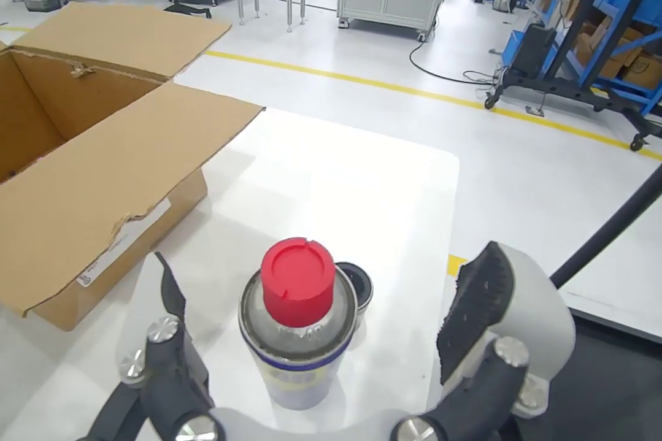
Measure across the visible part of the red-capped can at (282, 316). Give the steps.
Actual size ≈ 5.8 cm
Edge pixels: (241, 299), (348, 344)
Size in the image = √((348 − 241)² + (344 − 299)²) = 116 px
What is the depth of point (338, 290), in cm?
15.0
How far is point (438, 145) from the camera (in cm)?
166.3
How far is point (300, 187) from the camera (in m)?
0.432
